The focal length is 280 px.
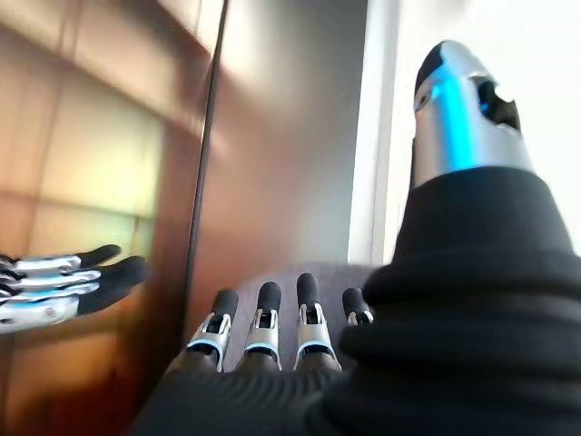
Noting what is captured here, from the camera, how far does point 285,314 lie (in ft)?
2.575

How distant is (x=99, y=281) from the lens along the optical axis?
151 millimetres

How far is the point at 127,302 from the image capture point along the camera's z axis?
1038 millimetres

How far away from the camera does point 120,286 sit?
0.159 metres

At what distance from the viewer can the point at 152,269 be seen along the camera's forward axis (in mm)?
1125

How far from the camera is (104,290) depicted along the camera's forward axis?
0.499 feet

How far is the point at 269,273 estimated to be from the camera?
3.712ft
